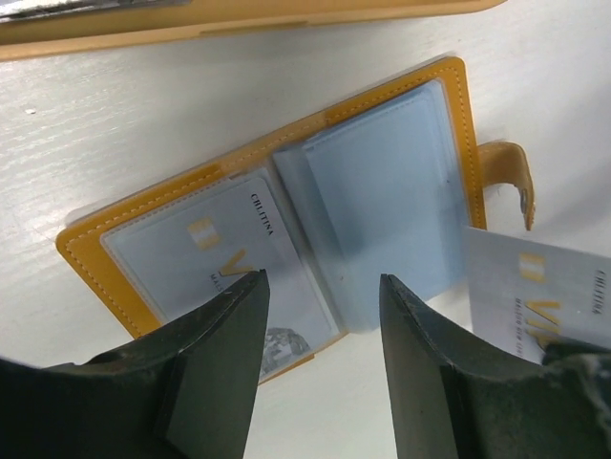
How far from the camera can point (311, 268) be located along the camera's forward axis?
0.171 meters

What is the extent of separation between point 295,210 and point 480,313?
8.8 centimetres

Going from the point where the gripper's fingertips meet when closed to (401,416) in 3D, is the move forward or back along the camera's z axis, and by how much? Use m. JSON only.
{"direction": "back", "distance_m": 0.056}

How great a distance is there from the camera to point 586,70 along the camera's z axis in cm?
17.7

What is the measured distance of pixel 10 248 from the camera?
144 millimetres

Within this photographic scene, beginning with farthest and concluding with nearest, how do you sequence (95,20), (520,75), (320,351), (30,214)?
(320,351) → (520,75) → (30,214) → (95,20)

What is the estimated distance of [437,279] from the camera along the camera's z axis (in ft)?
0.622

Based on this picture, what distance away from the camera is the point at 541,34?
164mm

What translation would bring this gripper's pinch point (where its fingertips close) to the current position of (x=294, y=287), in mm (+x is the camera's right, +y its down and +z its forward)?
(-11, 5, 22)

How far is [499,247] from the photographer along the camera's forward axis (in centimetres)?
14.5

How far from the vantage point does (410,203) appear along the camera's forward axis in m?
0.167

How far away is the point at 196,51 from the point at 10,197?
7.4 cm

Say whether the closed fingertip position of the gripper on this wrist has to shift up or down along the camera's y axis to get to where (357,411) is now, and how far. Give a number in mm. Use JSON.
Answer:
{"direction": "down", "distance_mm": 85}

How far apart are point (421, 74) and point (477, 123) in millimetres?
38

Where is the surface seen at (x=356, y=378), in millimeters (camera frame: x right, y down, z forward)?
(28, 80, 219)

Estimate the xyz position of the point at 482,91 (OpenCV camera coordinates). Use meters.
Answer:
(0.074, -0.058, 0.167)

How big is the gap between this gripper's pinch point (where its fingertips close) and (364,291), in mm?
37

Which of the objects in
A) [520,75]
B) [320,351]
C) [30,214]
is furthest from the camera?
[320,351]

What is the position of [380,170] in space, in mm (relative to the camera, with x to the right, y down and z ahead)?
(29, -22, 157)

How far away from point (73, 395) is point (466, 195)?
0.542 ft

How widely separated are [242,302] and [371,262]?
77 mm

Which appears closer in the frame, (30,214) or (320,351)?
(30,214)

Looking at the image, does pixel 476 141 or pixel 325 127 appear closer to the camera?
pixel 325 127

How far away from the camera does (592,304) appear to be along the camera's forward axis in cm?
12.7

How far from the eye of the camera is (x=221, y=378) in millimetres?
93

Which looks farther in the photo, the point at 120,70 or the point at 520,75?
the point at 520,75

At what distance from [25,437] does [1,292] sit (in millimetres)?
132
